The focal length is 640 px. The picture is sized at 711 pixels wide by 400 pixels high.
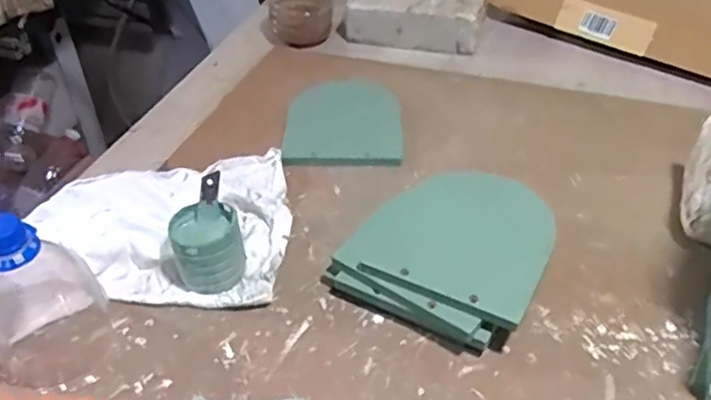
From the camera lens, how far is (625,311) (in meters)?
0.58

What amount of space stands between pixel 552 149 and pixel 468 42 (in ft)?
0.87

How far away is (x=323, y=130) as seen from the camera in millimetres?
769

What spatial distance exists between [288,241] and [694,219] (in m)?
0.40

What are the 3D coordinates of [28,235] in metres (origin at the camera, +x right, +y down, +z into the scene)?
(-0.254, 0.027, 0.495)

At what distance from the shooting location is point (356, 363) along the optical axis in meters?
0.55

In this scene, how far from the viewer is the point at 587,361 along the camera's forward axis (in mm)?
542

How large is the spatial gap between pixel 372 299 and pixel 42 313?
0.31 m

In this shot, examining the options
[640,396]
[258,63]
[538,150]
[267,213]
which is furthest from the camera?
[258,63]

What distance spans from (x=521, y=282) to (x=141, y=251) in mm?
363

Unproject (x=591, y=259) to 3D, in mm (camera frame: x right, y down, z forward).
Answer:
(233, 59, 633)

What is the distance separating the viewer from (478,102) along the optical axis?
2.803 ft

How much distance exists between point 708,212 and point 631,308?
0.12 meters

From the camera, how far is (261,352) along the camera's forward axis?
0.56 meters

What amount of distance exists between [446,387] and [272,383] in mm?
146

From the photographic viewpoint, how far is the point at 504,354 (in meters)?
0.55

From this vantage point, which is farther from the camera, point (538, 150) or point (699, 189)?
point (538, 150)

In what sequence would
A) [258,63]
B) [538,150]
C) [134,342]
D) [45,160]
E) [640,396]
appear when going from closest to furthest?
[640,396] < [134,342] < [538,150] < [258,63] < [45,160]

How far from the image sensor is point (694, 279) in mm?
610

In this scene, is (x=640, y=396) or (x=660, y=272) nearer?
(x=640, y=396)

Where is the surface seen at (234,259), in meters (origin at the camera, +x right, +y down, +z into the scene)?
(-0.113, 0.056, 0.599)

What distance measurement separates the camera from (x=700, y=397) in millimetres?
510
